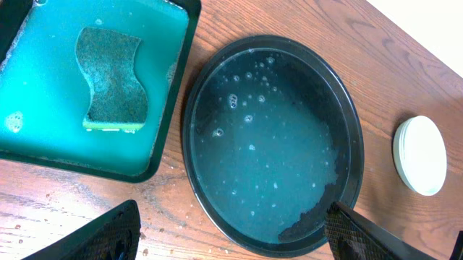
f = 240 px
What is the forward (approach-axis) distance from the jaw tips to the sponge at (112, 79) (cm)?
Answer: 20 centimeters.
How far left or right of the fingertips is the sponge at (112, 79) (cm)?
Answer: 14 centimeters left.
